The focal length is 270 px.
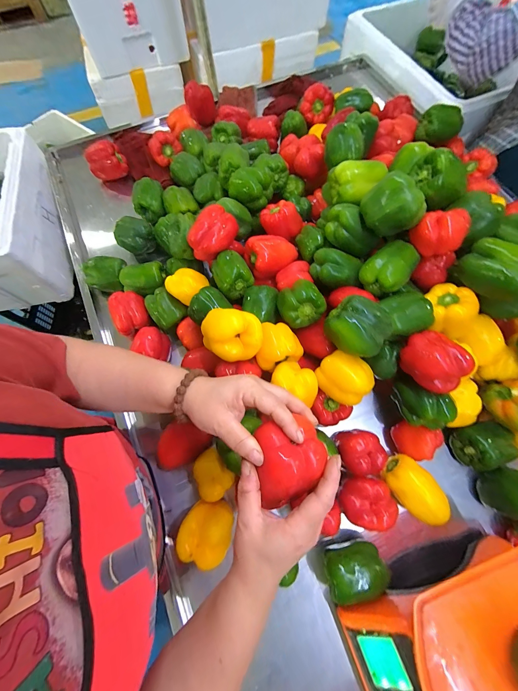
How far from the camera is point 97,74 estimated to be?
3.187 feet

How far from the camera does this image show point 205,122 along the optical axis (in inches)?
30.88

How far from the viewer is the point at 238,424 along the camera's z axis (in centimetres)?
26.9

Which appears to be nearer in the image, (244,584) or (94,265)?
(244,584)

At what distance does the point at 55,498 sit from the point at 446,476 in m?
0.655

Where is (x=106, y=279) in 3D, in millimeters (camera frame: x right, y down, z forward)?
(-336, -145, 594)

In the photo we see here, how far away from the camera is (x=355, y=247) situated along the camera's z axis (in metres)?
0.478

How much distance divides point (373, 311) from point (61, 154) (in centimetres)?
102.5

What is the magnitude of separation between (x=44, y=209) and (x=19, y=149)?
14.7 cm

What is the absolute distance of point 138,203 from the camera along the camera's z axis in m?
0.654

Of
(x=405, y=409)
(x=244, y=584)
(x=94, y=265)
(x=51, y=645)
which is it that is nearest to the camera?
(x=51, y=645)

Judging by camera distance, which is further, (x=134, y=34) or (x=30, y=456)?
(x=134, y=34)

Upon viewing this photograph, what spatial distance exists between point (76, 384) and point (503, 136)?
1.137 metres

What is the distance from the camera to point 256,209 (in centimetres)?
59.2

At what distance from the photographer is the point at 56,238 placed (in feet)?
2.736

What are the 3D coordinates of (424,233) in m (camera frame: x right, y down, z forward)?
(0.259, -0.176, 0.422)

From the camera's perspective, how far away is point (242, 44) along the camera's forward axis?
3.373 feet

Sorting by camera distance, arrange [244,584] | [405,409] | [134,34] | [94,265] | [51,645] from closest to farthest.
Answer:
1. [51,645]
2. [244,584]
3. [405,409]
4. [94,265]
5. [134,34]

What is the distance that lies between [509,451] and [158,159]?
3.237 feet

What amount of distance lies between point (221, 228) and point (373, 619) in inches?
26.01

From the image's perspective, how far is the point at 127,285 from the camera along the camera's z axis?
1.919ft

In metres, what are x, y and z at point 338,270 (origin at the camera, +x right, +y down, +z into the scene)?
(0.140, -0.131, 0.472)

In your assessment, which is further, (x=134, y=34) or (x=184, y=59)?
(x=184, y=59)
